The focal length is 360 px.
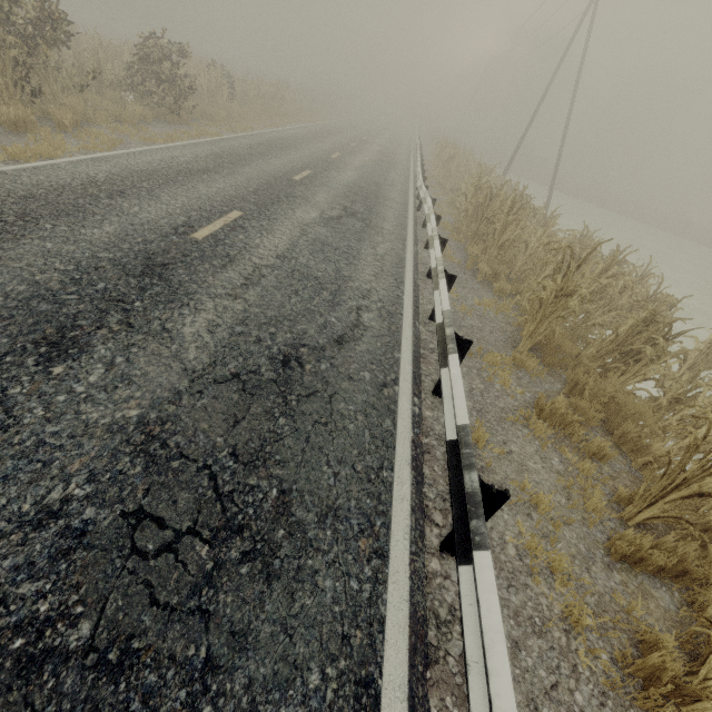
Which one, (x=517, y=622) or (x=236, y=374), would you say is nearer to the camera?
(x=517, y=622)

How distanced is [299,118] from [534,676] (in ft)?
99.9

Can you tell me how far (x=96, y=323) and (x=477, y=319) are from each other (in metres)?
6.00

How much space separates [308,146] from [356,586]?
17.5 meters

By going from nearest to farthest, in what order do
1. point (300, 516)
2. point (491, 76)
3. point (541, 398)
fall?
1. point (300, 516)
2. point (541, 398)
3. point (491, 76)

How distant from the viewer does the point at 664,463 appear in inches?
183

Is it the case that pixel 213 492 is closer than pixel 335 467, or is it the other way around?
pixel 213 492

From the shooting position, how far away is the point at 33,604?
1.87m

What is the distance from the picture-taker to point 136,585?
6.77ft

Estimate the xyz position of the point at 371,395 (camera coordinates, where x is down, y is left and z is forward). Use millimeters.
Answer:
(447, -170, 4027)

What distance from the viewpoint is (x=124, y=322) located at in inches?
146

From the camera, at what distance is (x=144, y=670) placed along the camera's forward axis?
71.4 inches

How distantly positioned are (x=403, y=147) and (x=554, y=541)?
3161 cm

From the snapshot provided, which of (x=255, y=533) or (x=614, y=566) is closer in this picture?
(x=255, y=533)

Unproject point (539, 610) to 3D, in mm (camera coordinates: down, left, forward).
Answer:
(2029, -1461, 2842)

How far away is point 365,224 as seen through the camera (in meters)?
9.05

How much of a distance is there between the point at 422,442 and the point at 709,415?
8.60 feet

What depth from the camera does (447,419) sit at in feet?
10.3

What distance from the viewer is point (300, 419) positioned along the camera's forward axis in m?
3.41

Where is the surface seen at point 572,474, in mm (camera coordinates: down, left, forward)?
(1398, -2552, 4199)

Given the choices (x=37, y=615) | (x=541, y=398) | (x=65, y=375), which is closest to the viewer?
(x=37, y=615)
